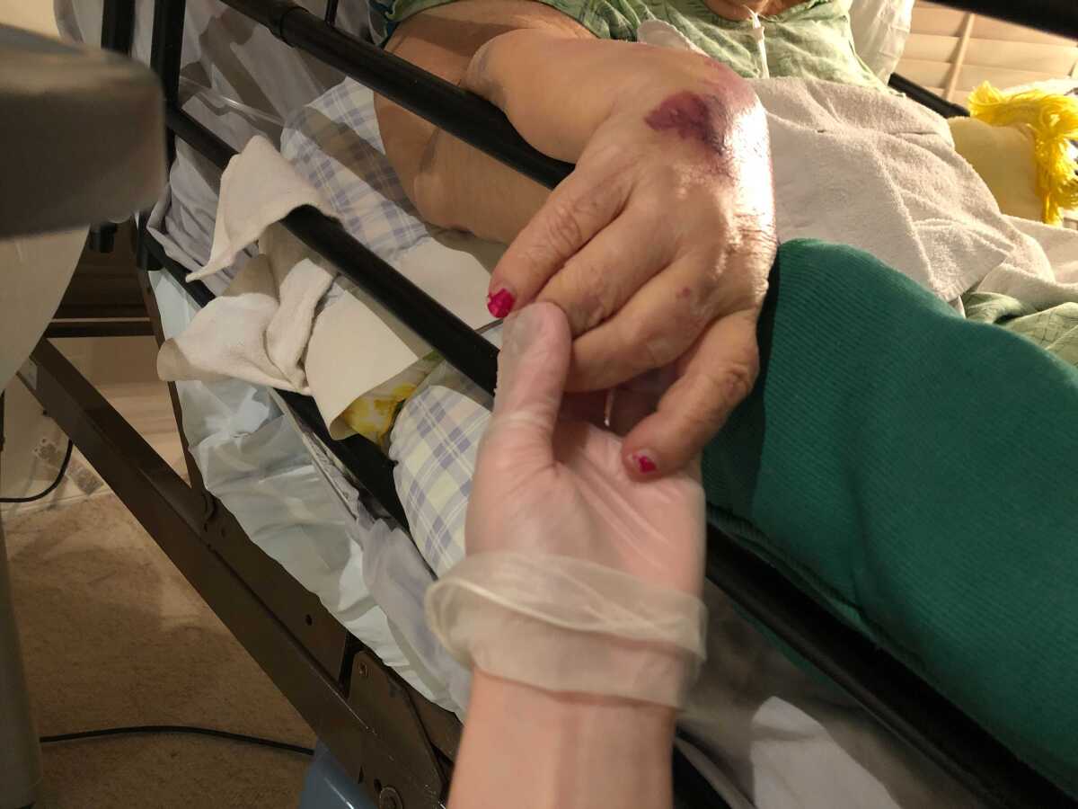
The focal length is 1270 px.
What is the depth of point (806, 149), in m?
0.716
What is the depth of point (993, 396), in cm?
52.6
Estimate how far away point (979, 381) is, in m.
0.529
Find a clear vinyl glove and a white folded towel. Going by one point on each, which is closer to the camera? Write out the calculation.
Clear vinyl glove: pixel (572, 546), depth: about 54.4 cm
White folded towel: pixel (877, 178), depth: about 70.0 cm
Depths: 54.4 < 70.0
Closer: clear vinyl glove
